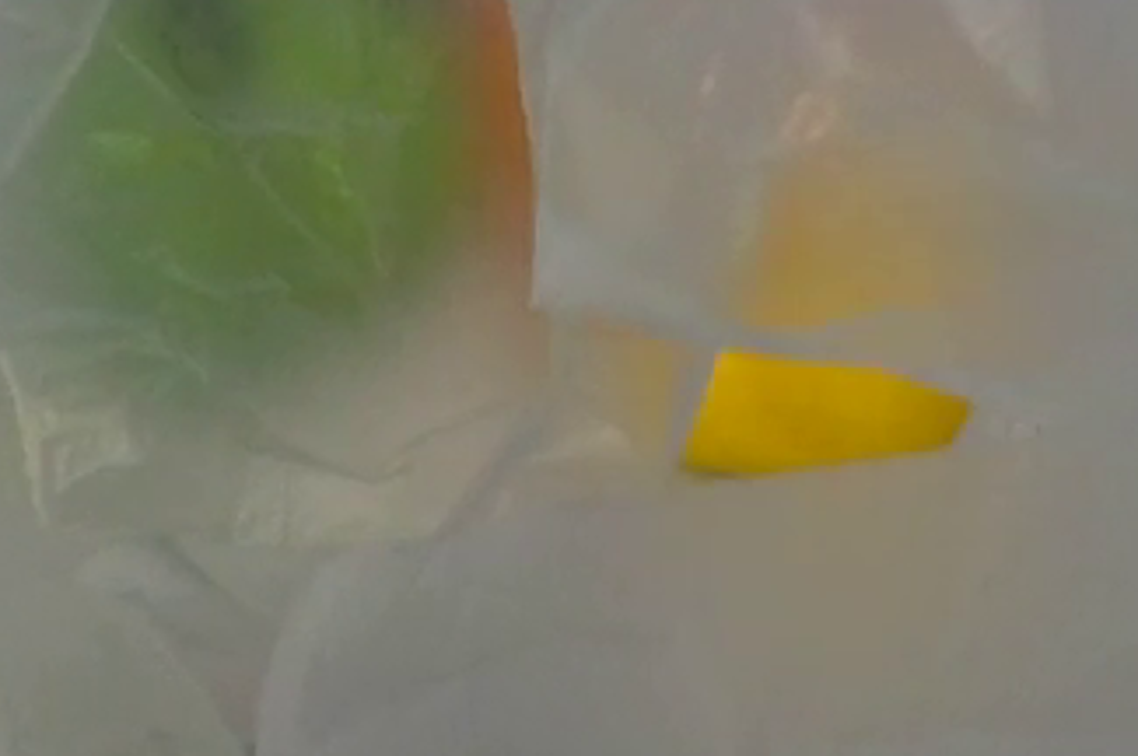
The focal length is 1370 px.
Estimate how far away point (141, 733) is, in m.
0.243
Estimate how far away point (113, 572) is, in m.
0.249
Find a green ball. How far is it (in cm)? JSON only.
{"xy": [243, 176], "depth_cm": 28.4}
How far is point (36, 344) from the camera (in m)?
0.263
